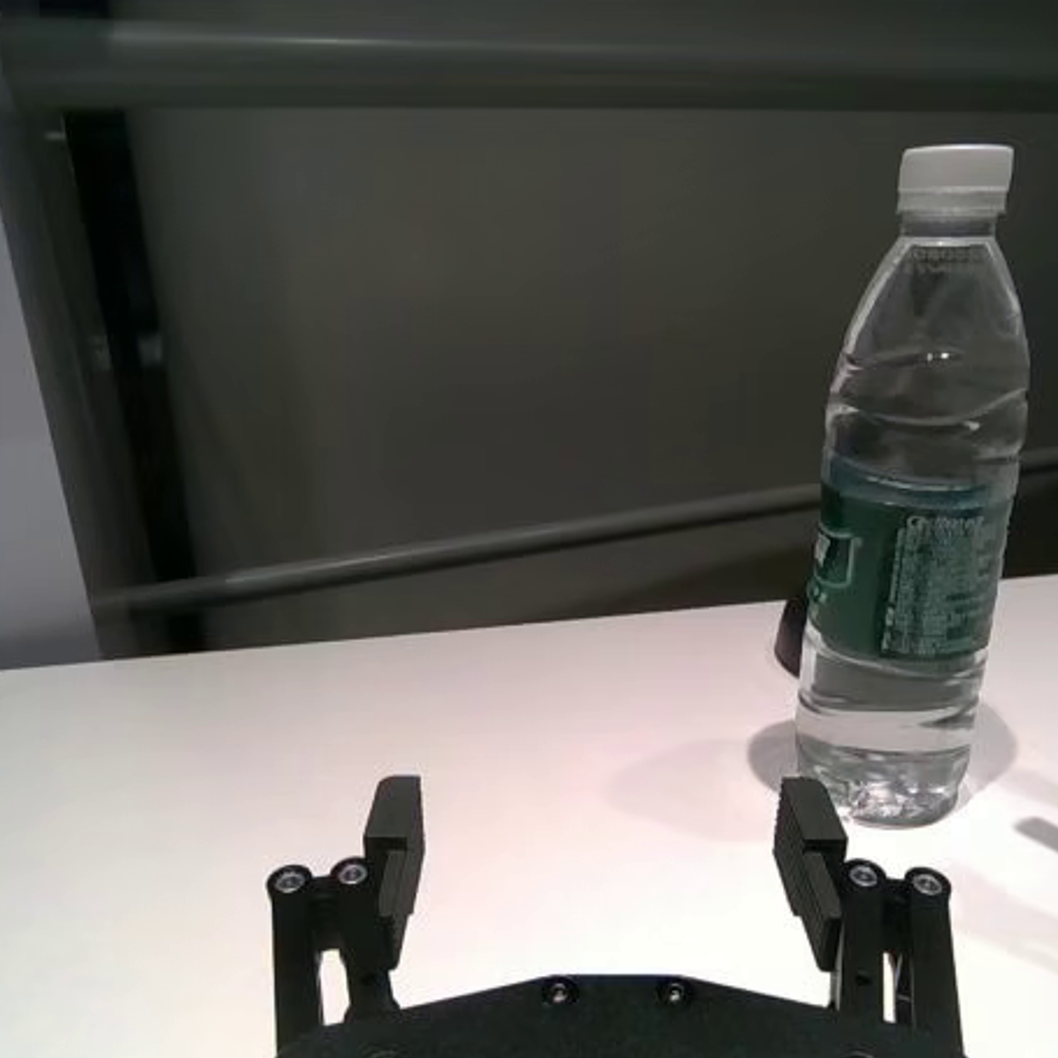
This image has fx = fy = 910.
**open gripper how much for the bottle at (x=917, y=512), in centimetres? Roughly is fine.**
6 cm or so.

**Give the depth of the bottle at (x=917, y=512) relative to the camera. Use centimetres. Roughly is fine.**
Around 28 cm.

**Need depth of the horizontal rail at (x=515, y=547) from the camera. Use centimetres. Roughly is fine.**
74 cm from the camera.

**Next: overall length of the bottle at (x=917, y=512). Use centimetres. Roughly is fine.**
My estimate is 22 cm.

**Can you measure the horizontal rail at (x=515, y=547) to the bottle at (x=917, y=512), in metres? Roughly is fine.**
I get 0.48 m.

